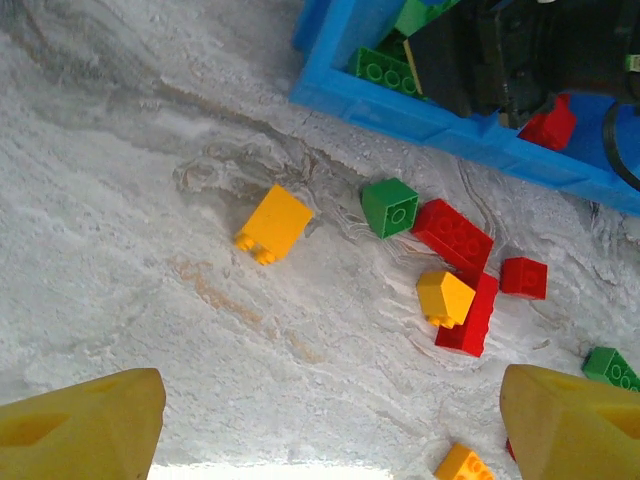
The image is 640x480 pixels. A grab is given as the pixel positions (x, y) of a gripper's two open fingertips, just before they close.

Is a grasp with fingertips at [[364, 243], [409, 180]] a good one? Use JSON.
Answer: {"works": true}

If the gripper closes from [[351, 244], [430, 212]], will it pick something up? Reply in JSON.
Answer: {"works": false, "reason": "blocked"}

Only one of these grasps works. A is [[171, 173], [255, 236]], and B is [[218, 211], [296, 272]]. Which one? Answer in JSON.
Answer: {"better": "B", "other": "finger_hits_object"}

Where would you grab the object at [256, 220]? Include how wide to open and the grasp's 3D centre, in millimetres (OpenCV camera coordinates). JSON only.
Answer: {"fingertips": [[235, 205], [298, 253]], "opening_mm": 54, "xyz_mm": [-39, -7, 267]}

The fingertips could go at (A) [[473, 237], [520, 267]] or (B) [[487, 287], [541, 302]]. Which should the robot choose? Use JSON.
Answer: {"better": "B", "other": "finger_hits_object"}

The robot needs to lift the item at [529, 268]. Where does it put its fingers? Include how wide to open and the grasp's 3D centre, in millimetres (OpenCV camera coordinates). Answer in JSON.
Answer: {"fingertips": [[510, 316], [524, 246]], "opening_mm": 67, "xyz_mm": [174, 36, 354]}

